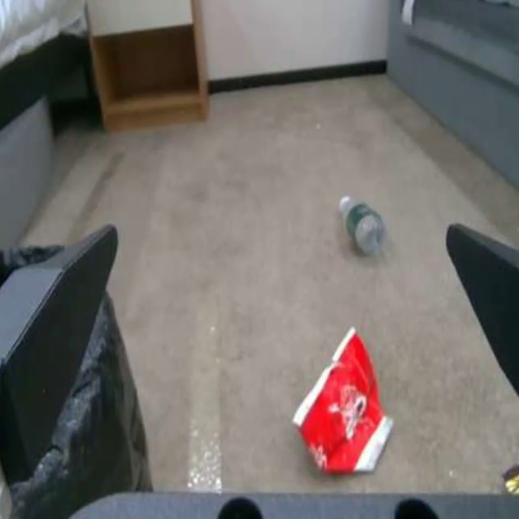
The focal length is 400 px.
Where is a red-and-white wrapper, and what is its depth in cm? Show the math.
Pixel: (344, 414)
Edge pixels: (315, 384), (390, 433)
Size in the image = √((390 − 315)² + (433 − 384)²) = 90 px
Real size ≈ 11.3 cm
Depth = focal length × real size ÷ size in the image = 400 × 11.3 ÷ 90 = 50.2 cm
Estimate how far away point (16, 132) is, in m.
1.012
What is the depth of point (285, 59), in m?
1.802
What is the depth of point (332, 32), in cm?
177.0
